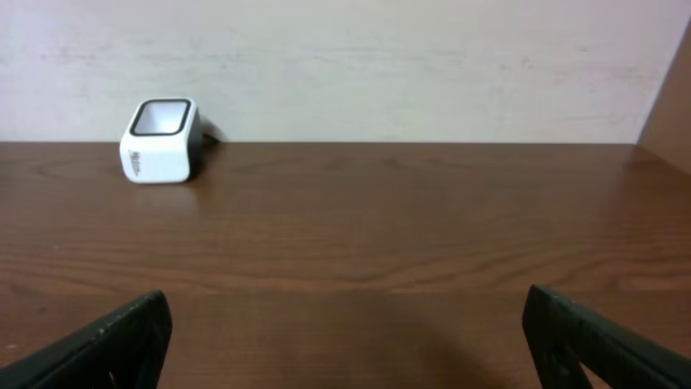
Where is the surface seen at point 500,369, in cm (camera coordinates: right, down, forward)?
(11.4, 12.7, 25.1)

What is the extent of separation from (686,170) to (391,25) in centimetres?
48.6

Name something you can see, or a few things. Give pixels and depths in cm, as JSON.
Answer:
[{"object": "scanner", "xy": [160, 141], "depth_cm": 45.5}]

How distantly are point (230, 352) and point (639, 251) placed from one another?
0.41m

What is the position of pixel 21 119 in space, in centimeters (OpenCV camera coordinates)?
(-54.3, -12.5, 58.7)

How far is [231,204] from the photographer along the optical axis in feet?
1.43

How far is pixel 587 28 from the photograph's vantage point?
50.9 cm

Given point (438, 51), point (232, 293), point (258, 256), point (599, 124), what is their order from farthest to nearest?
point (599, 124), point (438, 51), point (258, 256), point (232, 293)

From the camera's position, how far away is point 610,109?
1.865ft

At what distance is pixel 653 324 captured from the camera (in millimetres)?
285

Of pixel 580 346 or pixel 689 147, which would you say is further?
pixel 689 147

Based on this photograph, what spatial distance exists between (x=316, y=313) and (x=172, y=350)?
114 millimetres

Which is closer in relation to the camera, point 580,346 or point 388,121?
point 580,346

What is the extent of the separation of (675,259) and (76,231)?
0.64 meters

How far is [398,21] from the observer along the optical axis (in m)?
0.51

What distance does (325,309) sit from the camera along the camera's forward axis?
0.30 metres

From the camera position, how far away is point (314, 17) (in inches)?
19.98

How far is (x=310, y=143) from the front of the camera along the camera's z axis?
59.9cm
